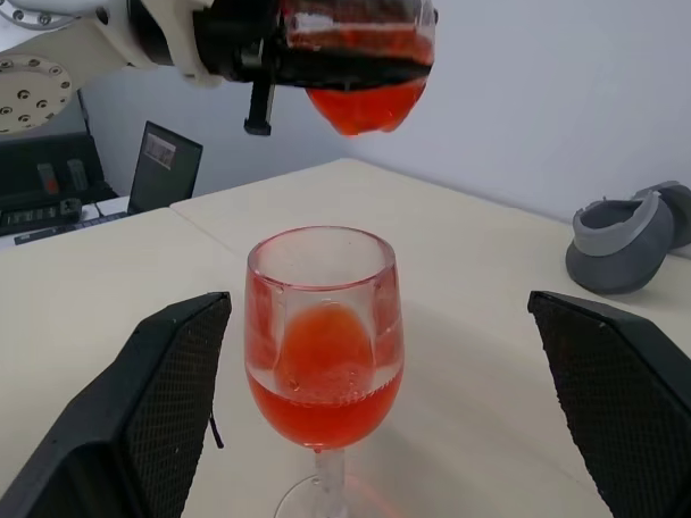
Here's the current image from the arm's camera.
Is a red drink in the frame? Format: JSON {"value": true}
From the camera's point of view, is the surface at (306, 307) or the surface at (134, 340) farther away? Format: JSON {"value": "surface at (306, 307)"}
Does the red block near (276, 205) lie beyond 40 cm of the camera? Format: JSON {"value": null}
